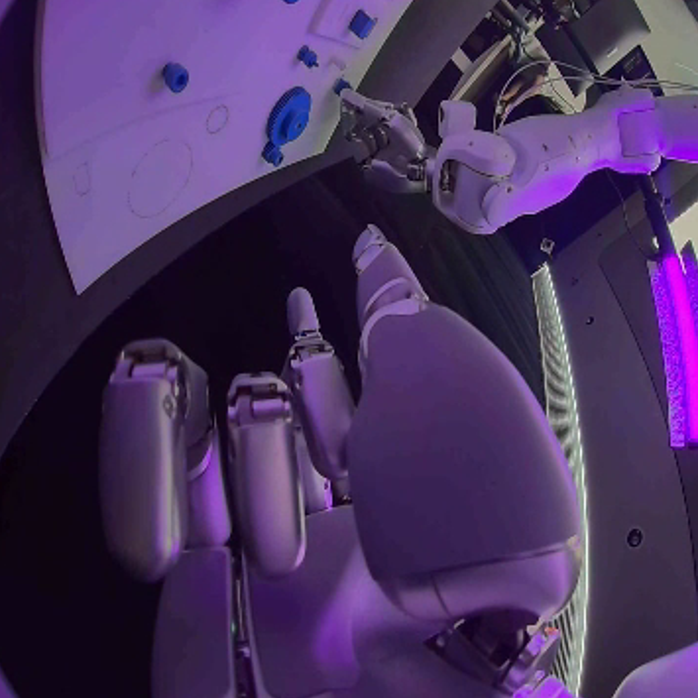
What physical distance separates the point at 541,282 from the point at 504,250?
1.884ft

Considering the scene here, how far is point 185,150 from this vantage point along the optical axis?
0.578 feet

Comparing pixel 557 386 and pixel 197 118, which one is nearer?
pixel 197 118

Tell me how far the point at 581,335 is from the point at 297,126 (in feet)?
7.459

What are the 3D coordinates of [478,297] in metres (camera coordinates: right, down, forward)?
(0.784, -0.251, 1.475)

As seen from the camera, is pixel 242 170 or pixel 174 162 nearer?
pixel 174 162

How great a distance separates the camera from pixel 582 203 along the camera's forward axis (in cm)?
203.4

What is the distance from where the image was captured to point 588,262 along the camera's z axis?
6.137 ft

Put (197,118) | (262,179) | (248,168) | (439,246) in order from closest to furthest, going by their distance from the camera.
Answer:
(197,118) < (248,168) < (262,179) < (439,246)

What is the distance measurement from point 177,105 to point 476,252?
77.00 inches

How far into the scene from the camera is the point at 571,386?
1.415m

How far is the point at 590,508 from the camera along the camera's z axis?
35.62 inches

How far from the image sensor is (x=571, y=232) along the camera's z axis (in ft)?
7.177

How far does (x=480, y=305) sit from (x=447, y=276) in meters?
0.310

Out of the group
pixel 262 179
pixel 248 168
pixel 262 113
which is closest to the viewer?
pixel 262 113

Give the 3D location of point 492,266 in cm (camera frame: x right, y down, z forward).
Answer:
(111.7, -52.4, 184.5)

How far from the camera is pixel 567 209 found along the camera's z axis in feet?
6.947

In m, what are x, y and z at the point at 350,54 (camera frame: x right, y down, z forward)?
(-0.005, -0.287, 0.247)

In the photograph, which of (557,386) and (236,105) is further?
(557,386)

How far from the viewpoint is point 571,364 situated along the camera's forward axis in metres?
1.511

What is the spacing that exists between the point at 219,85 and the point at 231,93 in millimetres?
26

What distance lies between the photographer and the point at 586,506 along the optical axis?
0.925 metres

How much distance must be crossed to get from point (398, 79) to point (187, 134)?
433mm
